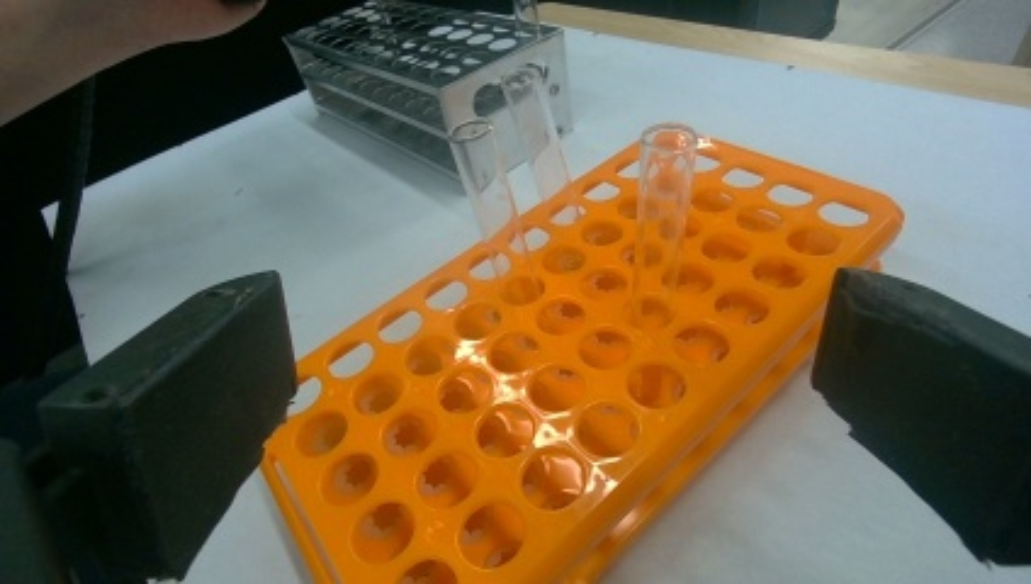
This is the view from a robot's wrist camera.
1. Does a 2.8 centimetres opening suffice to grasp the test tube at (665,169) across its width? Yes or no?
Yes.
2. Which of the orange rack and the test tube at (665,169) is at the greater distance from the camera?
Looks like the orange rack.
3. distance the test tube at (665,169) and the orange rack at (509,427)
Looks like 9.2 centimetres.
